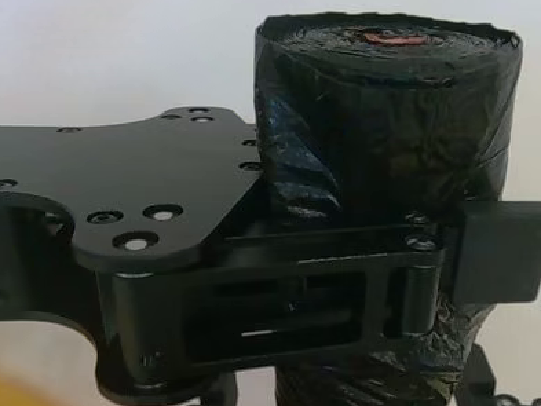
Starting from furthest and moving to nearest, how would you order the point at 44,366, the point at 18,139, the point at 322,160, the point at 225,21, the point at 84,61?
the point at 44,366 > the point at 84,61 > the point at 225,21 > the point at 18,139 > the point at 322,160

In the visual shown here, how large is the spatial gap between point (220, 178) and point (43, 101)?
0.834 ft

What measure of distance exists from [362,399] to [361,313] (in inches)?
1.36

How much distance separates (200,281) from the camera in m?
0.08

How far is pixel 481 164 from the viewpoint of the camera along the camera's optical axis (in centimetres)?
9.9

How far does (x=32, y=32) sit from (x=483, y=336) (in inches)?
11.37

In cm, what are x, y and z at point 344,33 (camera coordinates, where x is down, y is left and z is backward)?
(-3.2, -1.4, -10.4)

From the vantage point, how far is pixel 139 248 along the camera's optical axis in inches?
2.97

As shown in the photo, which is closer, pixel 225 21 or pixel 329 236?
pixel 329 236

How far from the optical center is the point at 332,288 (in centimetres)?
9.3

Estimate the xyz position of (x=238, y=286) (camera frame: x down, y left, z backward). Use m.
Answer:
(0.014, 0.005, -0.091)

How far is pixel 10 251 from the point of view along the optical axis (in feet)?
0.30

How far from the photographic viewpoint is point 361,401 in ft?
0.38

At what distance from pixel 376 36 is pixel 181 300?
6.2 centimetres

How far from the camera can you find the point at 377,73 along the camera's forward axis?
0.09 meters

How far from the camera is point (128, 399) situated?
0.267 ft

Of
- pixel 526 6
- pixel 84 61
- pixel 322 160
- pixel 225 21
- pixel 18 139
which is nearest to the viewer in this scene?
pixel 322 160

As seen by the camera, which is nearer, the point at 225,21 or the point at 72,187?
the point at 72,187

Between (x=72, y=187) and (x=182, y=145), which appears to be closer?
(x=72, y=187)

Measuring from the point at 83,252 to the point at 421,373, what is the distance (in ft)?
0.25

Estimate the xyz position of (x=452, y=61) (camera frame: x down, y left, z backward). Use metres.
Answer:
(-0.025, -0.031, -0.093)

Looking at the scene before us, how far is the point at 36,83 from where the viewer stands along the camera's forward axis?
327 mm
